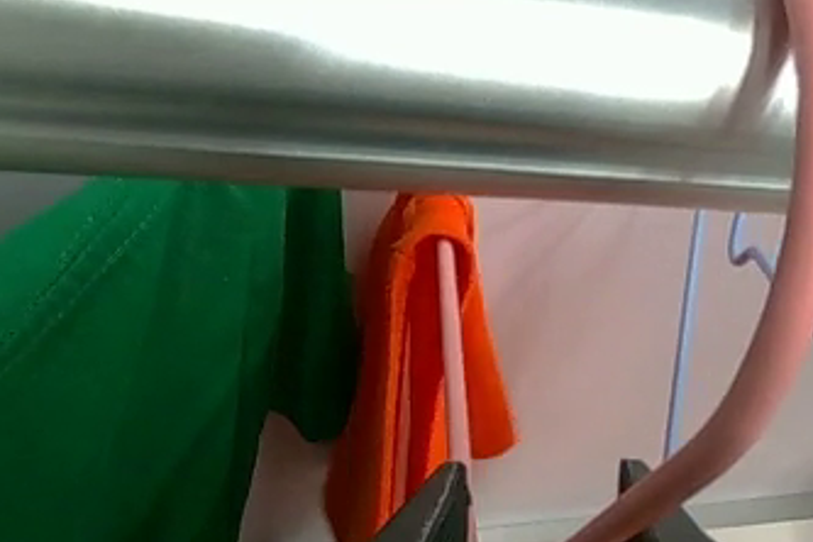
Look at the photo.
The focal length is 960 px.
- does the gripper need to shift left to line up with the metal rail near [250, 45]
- Yes
